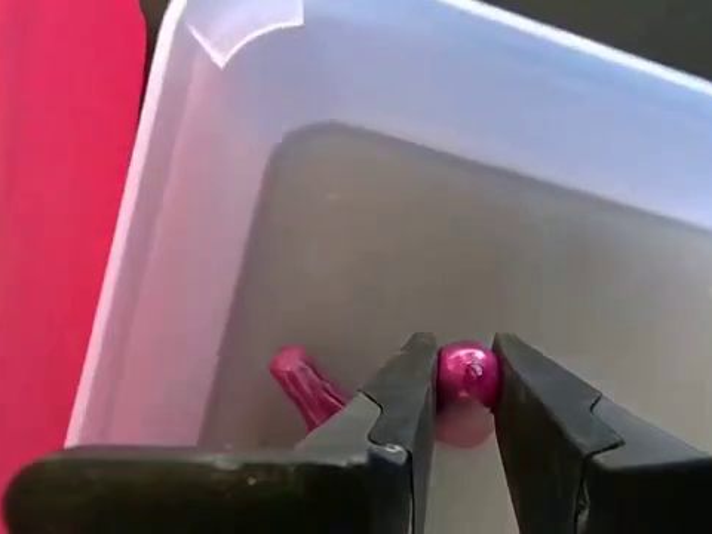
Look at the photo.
> Please report the distance between the lens and pixel (531, 263).
1: 85 mm
2: 25 mm
3: 156 mm
4: 46 mm
3
> In terms of distance from the camera, by what margin does pixel (395, 134) exceed pixel (516, 365)?
1: 302 mm
2: 70 mm
3: 33 mm
4: 145 mm
2
> Which of these two is further from the camera: pixel (459, 374), pixel (482, 313)?
1: pixel (459, 374)
2: pixel (482, 313)
2
> Determine whether pixel (410, 132) or pixel (479, 430) is closer to the camera.
1: pixel (479, 430)
2: pixel (410, 132)
1
> Estimate the true distance between pixel (459, 374) and pixel (410, 132).
1: 48 mm
2: 27 mm
3: 15 mm
4: 88 mm
4
